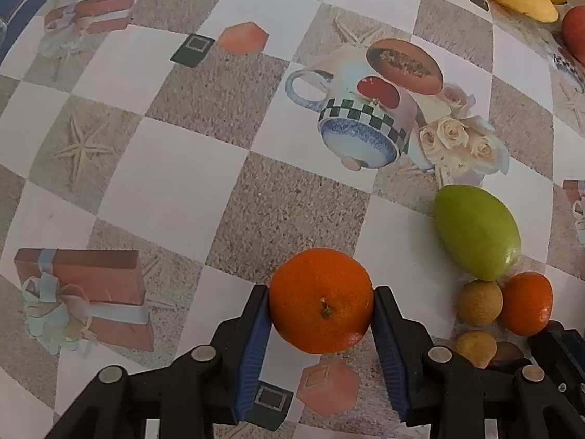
How far from the camera would you say the green fruit at pixel [478, 229] is (cm)? Number only.
Answer:
13.4
Edge to edge, how wide is the orange at pixel [322, 289] (cm)? Number only.
Answer:
3.5
